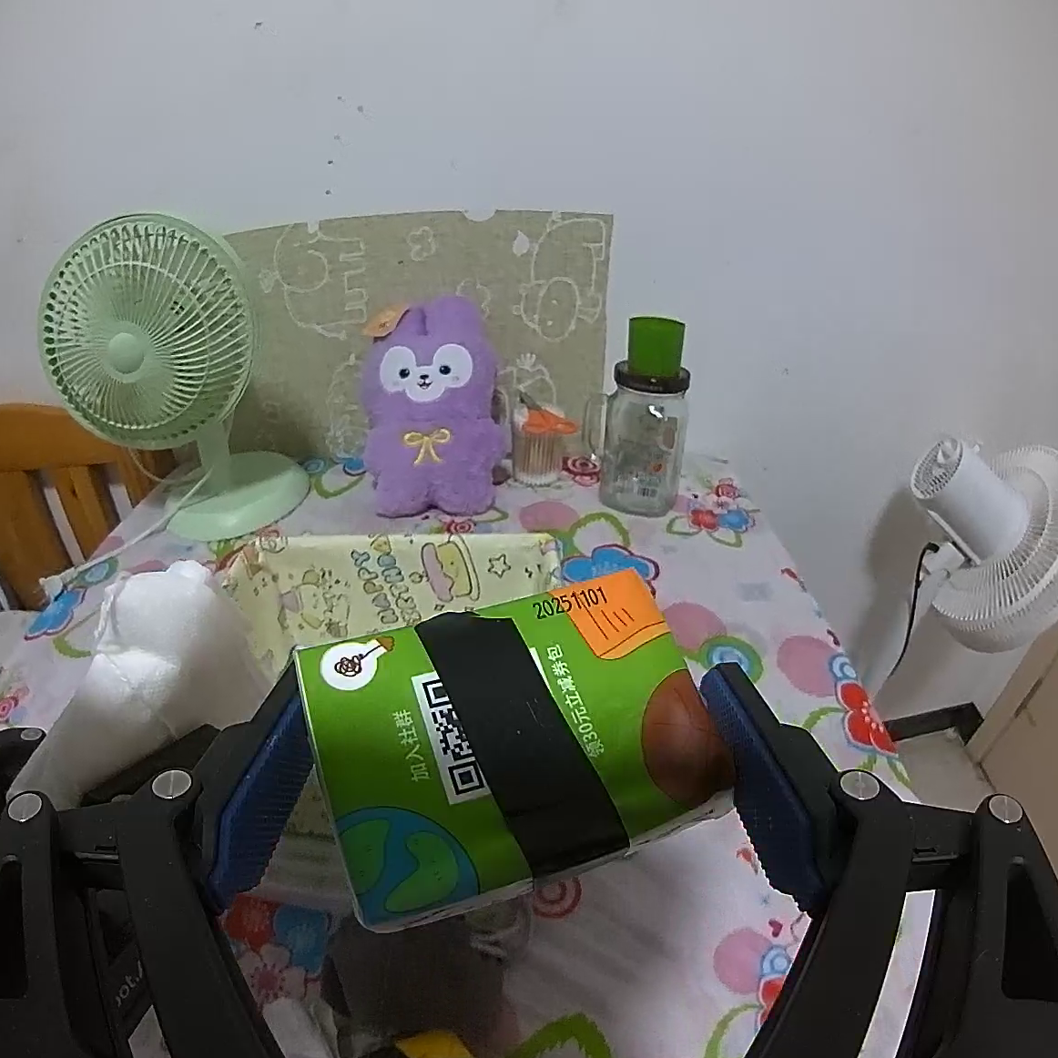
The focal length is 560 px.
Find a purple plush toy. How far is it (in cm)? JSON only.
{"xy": [436, 445], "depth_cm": 51.5}
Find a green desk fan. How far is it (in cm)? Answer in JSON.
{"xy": [147, 330], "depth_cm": 35.4}
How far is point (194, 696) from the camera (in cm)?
11.3
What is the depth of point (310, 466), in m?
0.635
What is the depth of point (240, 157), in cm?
46.7
